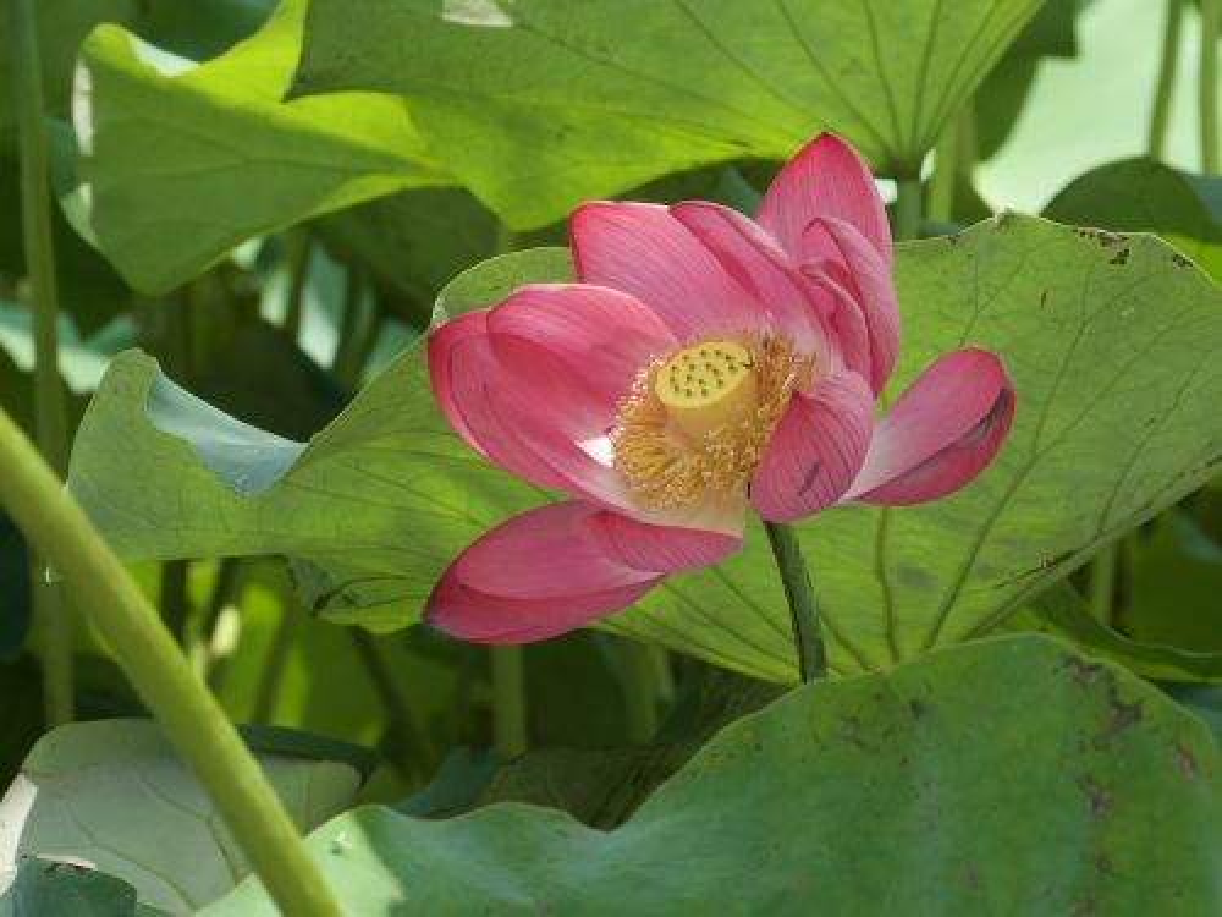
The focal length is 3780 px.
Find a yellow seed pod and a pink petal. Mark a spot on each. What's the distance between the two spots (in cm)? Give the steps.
Yellow seed pod: at (707, 387), depth ≈ 113.6 cm
Pink petal: at (534, 580), depth ≈ 111.1 cm
Difference across the image ≈ 7.7 cm
Depth difference = 113.6 − 111.1 = 2.5 cm
Total distance = √(difference across the image² + depth difference²) = √(7.7² + 2.5²) = 8.1 cm
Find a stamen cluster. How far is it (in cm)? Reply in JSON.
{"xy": [714, 446], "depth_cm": 114.1}
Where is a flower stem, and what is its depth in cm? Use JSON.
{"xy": [800, 602], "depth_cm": 113.3}
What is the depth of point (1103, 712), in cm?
107.3
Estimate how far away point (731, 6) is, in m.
1.381
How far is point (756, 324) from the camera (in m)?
1.137
